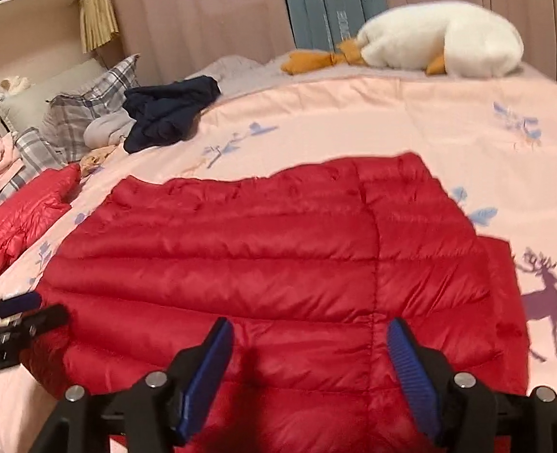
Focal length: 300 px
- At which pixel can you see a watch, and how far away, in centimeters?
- Not visible.
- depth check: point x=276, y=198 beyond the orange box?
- Orange box not found.
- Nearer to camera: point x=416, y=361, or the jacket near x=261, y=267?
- Point x=416, y=361.
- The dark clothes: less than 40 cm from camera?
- No.
